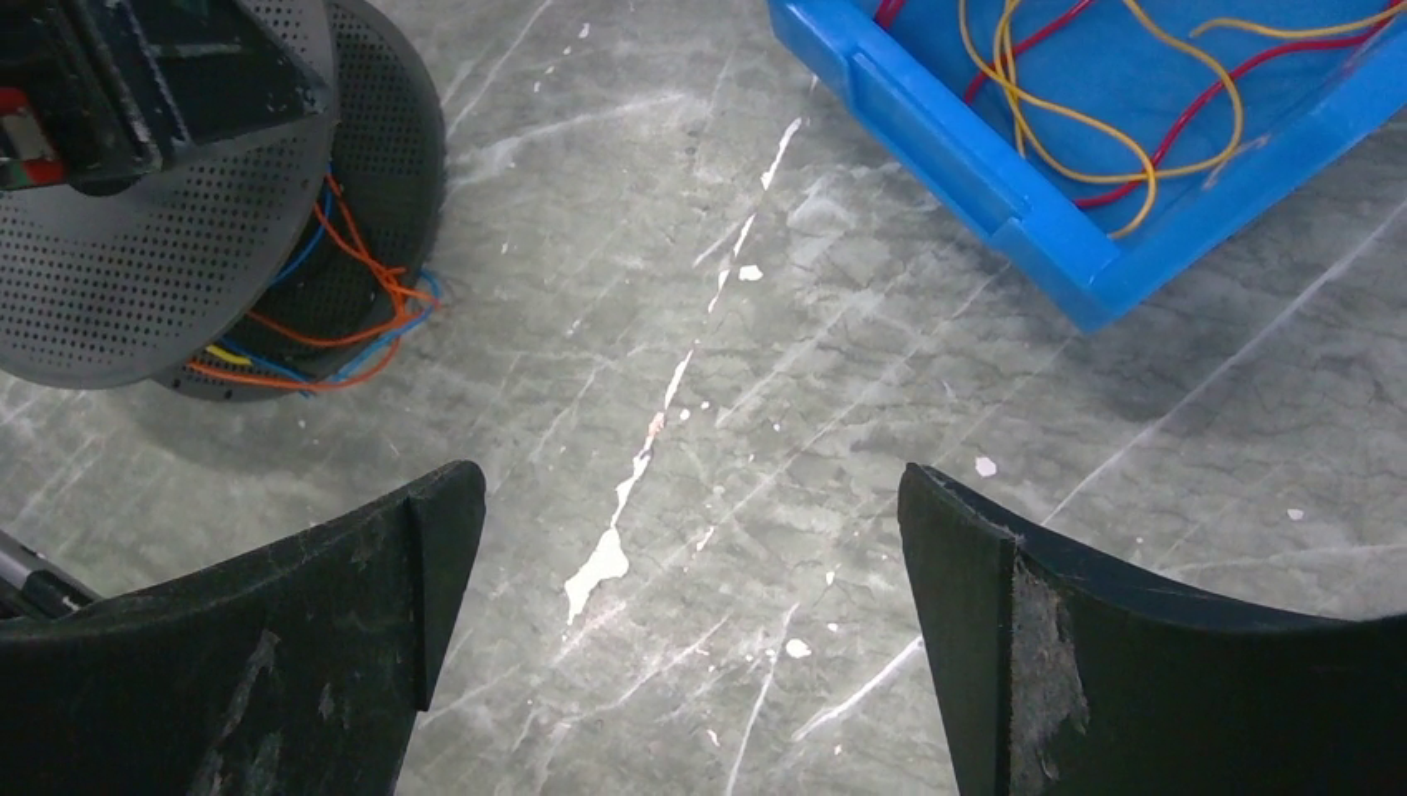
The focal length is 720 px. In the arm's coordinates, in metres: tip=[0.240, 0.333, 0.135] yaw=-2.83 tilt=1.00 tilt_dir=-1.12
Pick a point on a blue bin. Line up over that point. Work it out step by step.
Blue bin: pixel (1321, 95)
Going straight down, the gripper lands at: (775, 481)
Gap right in the image ≈ 0.131 m
Gap up in the image ≈ 0.081 m
Image right, in the arm's axes = (cos(yaw), sin(yaw)) = (cos(-2.83), sin(-2.83)) = (-0.952, -0.307)
Image up, in the arm's axes = (-sin(yaw), cos(yaw)) = (0.307, -0.952)
Move = gap right · image right + gap up · image up = 0.131 · (-0.952, -0.307) + 0.081 · (0.307, -0.952) = (-0.100, -0.117) m
New position = tip + move = (0.240, 0.333) + (-0.100, -0.117) = (0.140, 0.216) m
Distance to move = √((-0.100)² + (-0.117)²) = 0.154 m
Lined up before moving (within 0.02 m)? 0.154 ≥ 0.02, so no
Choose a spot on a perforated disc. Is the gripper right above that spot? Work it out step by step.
Perforated disc: pixel (138, 266)
Going straight down, the gripper lands at: (775, 481)
Gap right in the image ≈ -0.221 m
Gap up in the image ≈ 0.077 m
Image right, in the arm's axes = (cos(yaw), sin(yaw)) = (cos(-2.83), sin(-2.83)) = (-0.952, -0.307)
Image up, in the arm's axes = (-sin(yaw), cos(yaw)) = (0.307, -0.952)
Move = gap right · image right + gap up · image up = -0.221 · (-0.952, -0.307) + 0.077 · (0.307, -0.952) = (0.234, -0.005) m
New position = tip + move = (0.240, 0.333) + (0.234, -0.005) = (0.474, 0.328) m
Distance to move = √(0.234² + (-0.005)²) = 0.234 m
Lined up (within 0.02 m)? 0.234 ≥ 0.02, so no
